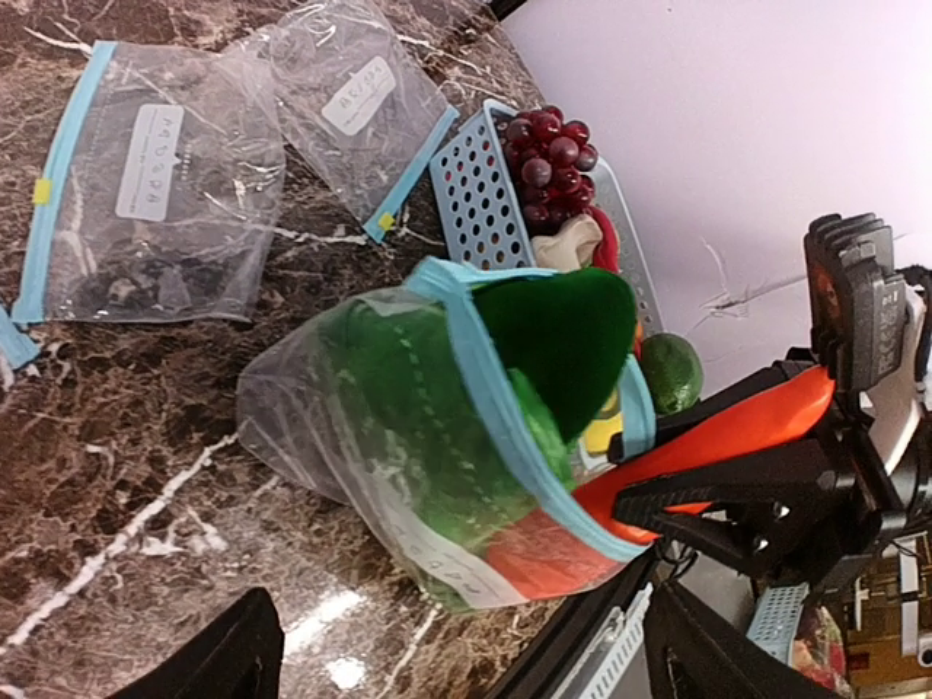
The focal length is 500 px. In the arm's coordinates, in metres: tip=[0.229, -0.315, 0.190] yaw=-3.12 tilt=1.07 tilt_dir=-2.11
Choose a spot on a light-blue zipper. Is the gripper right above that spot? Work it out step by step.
Light-blue zipper: at (31, 305)
Going straight down, the gripper lands at: (214, 571)
Offset right in the picture ≈ -0.118 m
Offset up in the picture ≈ 0.108 m
Picture right, in the arm's axes = (cos(yaw), sin(yaw)) = (cos(-3.12), sin(-3.12)) = (-1.000, -0.022)
Picture up, in the arm's axes = (-sin(yaw), cos(yaw)) = (0.022, -1.000)
Move = offset right × picture right + offset up × picture up = -0.118 × (-1.000, -0.022) + 0.108 × (0.022, -1.000) = (0.120, -0.105) m
Goal = tip + move = (0.229, -0.315) + (0.120, -0.105) = (0.349, -0.420) m
Length of the move = √(0.120² + (-0.105)²) = 0.159 m
Lined up (within 0.02 m)? 0.159 ≥ 0.02, so no
